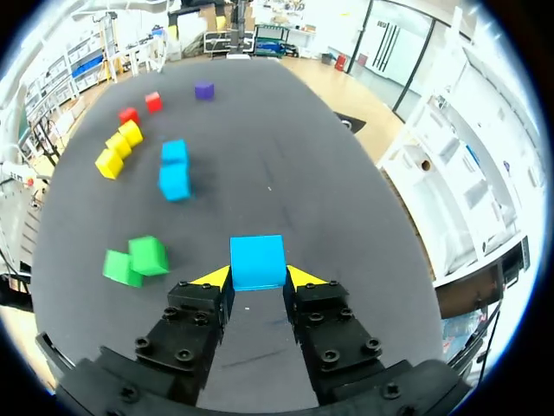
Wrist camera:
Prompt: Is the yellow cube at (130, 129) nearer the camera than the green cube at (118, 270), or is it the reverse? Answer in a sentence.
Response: Comparing the yellow cube at (130, 129) with the green cube at (118, 270), the nearer to the camera is the green cube.

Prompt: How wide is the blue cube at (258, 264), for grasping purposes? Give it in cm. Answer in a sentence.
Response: The physical width of the blue cube at (258, 264) comes out to 3.0 cm.

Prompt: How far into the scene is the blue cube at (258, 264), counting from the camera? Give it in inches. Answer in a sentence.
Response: The depth of the blue cube at (258, 264) is 3.8 in.

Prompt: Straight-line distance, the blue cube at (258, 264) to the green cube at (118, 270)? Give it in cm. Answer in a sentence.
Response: A straight line from the blue cube at (258, 264) to the green cube at (118, 270) would be 14.5 cm long.

